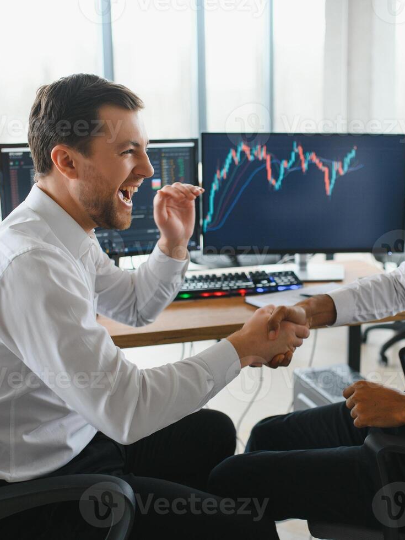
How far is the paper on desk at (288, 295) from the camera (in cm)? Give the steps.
Opposite edges: (246, 303), (343, 286)
True span ~ 29.7 cm
Span in the image = sqrt((343 - 246)**2 + (303 - 286)**2) = 98 px
Focal length ~ 690 px
Depth = focal length * true span / span in the image = 690 * 29.7 / 98 = 209.1 cm
